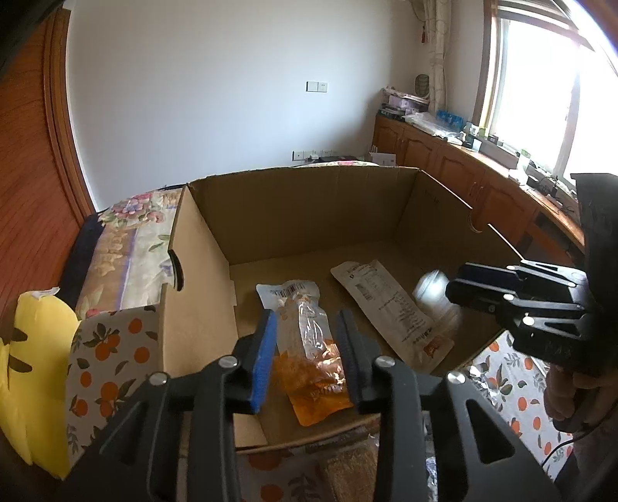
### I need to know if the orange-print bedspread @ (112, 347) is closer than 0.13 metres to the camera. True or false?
False.

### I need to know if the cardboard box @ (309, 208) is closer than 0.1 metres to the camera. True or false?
False.

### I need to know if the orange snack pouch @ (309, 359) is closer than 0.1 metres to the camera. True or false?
False.

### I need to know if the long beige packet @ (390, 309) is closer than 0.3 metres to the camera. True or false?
True.

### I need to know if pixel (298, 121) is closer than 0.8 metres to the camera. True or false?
False.

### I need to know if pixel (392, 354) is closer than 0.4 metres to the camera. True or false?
True.

